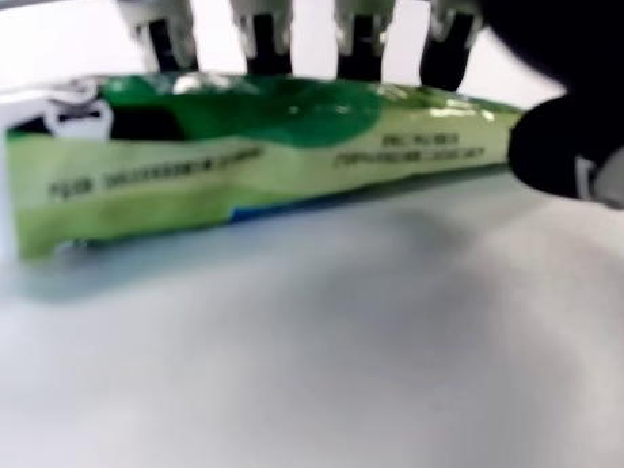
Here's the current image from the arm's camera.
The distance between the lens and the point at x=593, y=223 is 5.4 inches.
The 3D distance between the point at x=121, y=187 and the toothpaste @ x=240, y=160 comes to 1.0 inches.
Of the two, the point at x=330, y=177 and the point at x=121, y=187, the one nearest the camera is the point at x=121, y=187.
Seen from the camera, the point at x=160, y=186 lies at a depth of 4.2 inches.
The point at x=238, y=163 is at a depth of 4.5 inches.
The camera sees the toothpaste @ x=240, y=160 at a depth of 4.5 inches.
